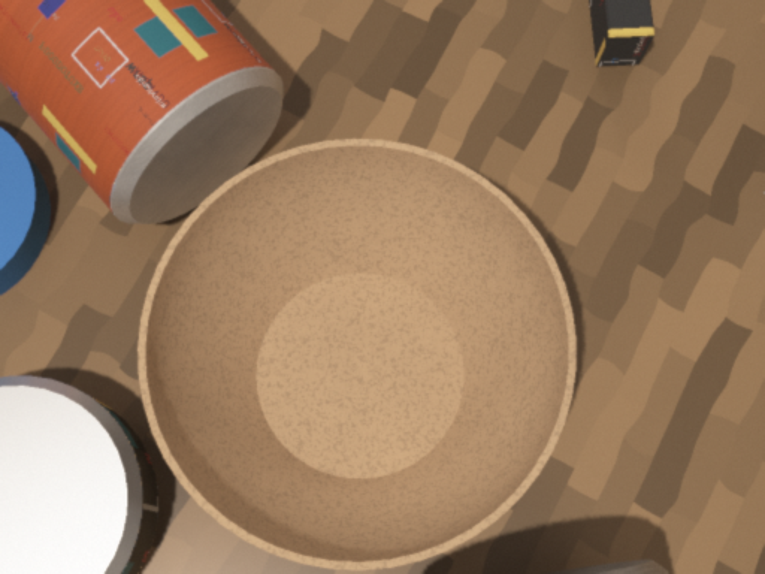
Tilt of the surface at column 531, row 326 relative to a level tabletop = 64 deg
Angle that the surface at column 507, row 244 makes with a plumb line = 21 deg
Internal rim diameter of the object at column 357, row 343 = 12.9 cm
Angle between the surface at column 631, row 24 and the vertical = 90 deg
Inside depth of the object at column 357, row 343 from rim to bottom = 5.4 cm
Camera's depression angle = 76 deg
